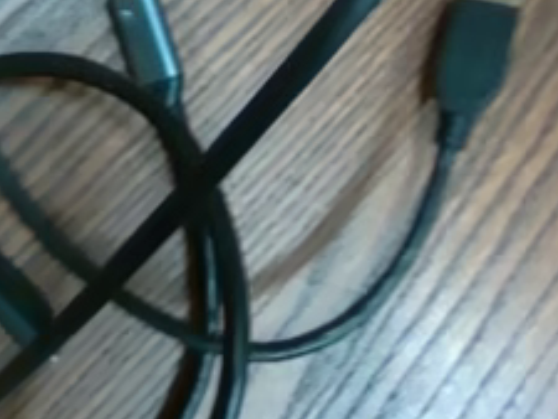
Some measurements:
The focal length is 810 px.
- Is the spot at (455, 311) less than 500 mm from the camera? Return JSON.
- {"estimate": true}
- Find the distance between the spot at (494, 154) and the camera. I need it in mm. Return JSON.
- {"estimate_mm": 206}
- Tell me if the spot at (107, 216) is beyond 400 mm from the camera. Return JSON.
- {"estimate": false}
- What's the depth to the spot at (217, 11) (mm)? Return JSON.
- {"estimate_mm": 180}
